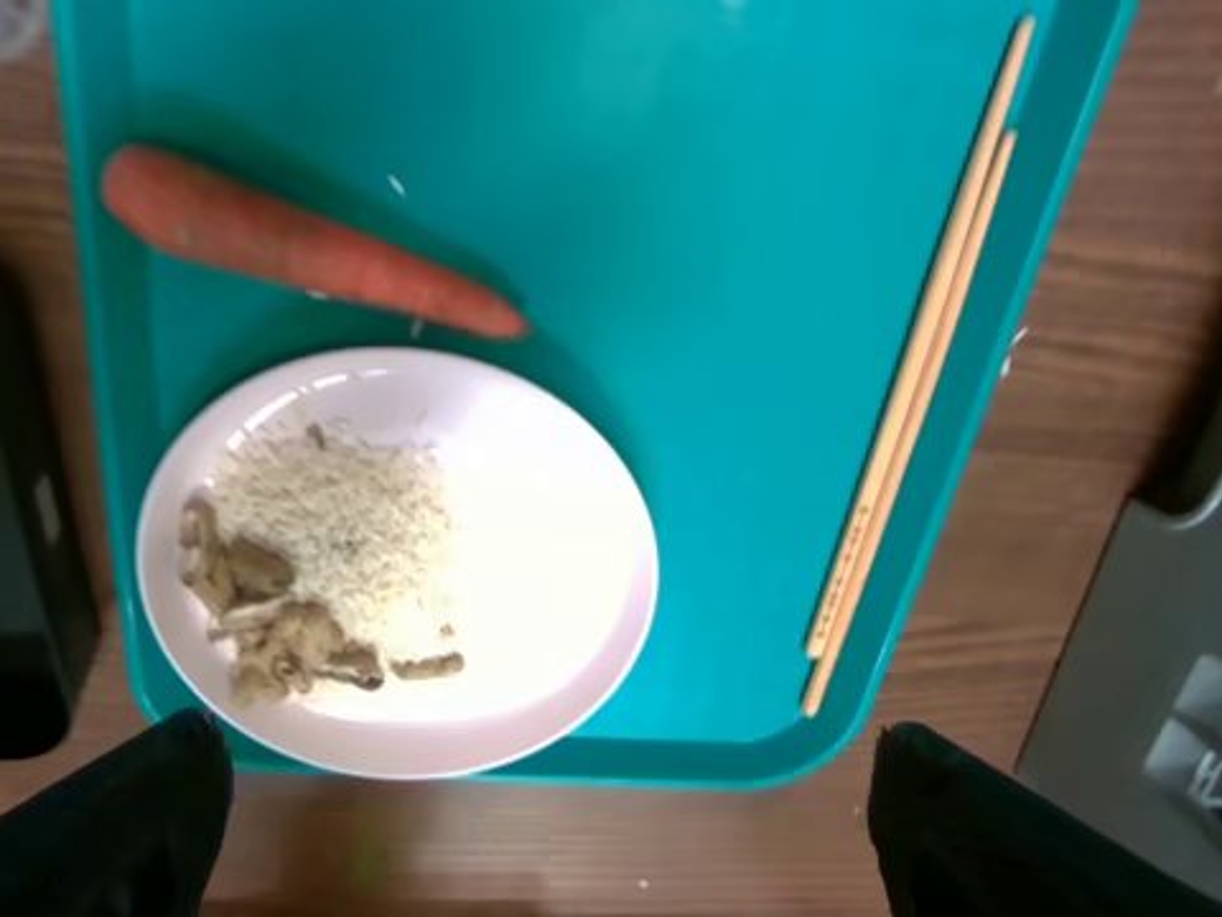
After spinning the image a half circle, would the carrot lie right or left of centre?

right

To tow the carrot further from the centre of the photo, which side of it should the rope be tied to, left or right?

left

